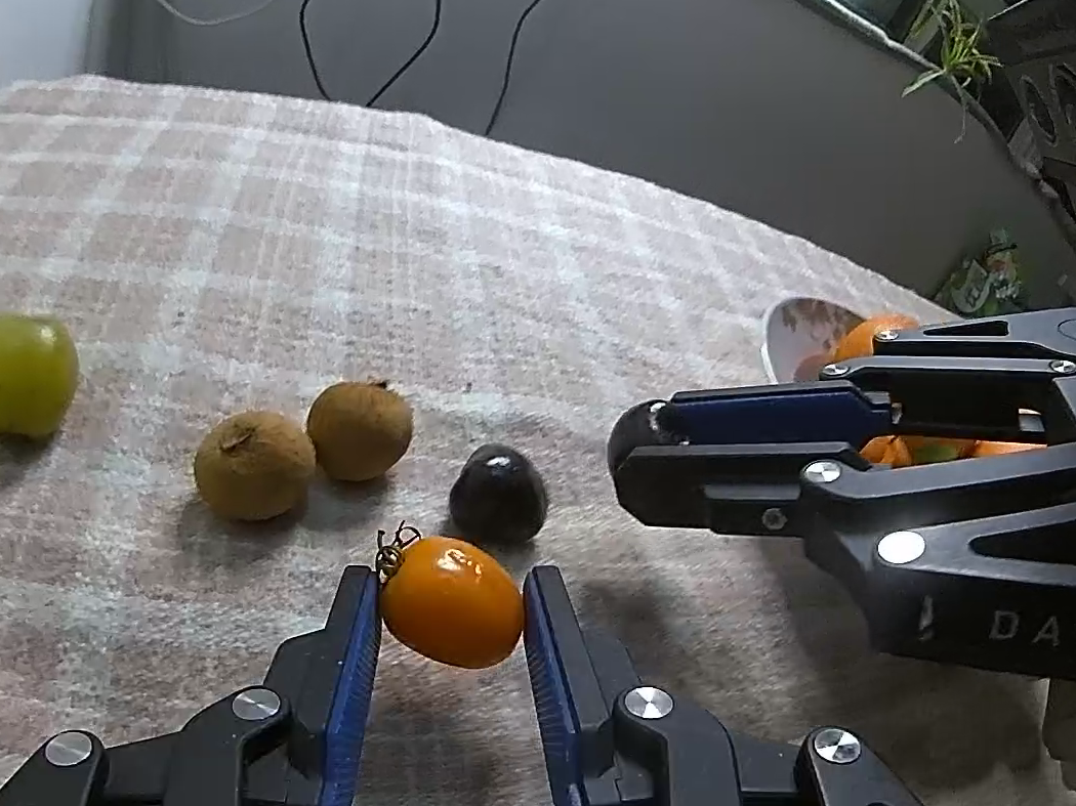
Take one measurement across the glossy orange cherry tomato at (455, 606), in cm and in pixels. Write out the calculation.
Actual span ≈ 2.3 cm
Edge pixels: (427, 657), (485, 552)
Span in pixels = sqrt((485 - 427)^2 + (657 - 552)^2) = 120 px
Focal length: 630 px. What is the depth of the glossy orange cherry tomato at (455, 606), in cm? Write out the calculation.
Depth = focal length * actual span / span in pixels = 630 * 2.3 / 120 = 12.1 cm
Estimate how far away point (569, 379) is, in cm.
21.2
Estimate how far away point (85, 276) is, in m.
0.180
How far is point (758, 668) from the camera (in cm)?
15.2
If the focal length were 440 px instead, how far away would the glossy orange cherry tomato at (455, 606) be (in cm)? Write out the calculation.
Depth = focal length * actual span / span in pixels = 440 * 2.3 / 120 = 8.4 cm
